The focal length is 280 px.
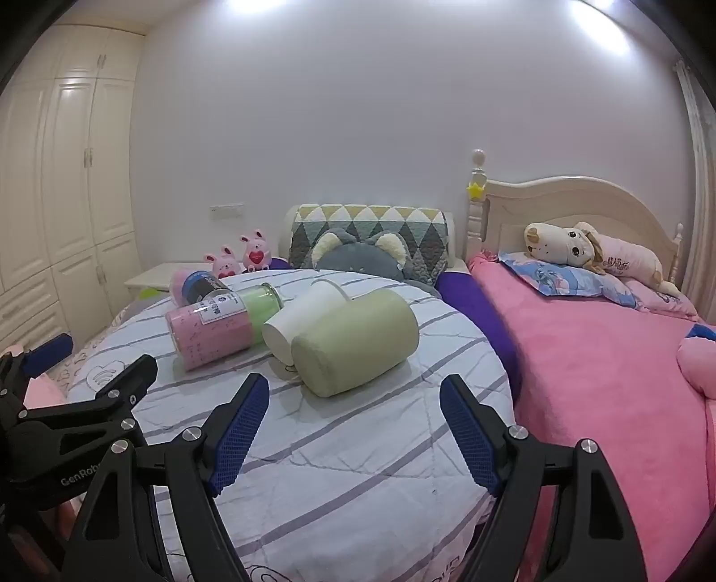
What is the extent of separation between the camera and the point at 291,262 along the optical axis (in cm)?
115.4

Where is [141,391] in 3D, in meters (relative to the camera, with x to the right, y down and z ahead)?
(-0.114, 0.045, 0.111)

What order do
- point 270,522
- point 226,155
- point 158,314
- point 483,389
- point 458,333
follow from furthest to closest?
1. point 226,155
2. point 158,314
3. point 458,333
4. point 483,389
5. point 270,522

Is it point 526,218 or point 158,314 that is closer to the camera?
point 158,314

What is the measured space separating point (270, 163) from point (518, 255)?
124.3cm

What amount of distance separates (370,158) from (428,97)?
0.409 meters

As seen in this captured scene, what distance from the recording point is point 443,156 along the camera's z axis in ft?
3.473

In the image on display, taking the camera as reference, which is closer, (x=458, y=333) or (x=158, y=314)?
(x=458, y=333)

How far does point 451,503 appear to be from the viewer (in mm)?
137

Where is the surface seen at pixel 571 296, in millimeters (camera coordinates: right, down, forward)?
(791, -36, 769)

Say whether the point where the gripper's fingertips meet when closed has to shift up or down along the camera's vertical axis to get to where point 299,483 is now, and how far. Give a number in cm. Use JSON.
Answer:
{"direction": "down", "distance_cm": 8.1}

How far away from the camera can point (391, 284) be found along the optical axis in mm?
483

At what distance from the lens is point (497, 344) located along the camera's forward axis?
56.4 centimetres

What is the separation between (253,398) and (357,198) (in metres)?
1.246

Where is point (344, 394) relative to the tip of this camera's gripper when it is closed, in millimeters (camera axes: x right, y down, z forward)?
(-9, 41, 108)

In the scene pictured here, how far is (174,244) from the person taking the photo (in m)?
1.516

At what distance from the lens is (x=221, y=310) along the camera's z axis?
0.871ft

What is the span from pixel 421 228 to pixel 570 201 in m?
0.815

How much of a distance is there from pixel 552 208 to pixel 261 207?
1464 millimetres

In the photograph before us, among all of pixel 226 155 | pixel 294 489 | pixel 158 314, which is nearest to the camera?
pixel 294 489

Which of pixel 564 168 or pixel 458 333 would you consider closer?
pixel 458 333

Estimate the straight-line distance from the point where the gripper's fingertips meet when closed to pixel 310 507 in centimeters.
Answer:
9.2

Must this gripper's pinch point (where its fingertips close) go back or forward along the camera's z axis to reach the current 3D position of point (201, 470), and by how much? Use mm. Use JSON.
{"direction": "back", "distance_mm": 70}

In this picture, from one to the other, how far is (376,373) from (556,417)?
1.346 ft

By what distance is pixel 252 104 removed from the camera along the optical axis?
1.066 m

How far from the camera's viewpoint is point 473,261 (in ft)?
3.773

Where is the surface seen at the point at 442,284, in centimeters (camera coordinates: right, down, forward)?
(31.4, -7.6, 93.7)
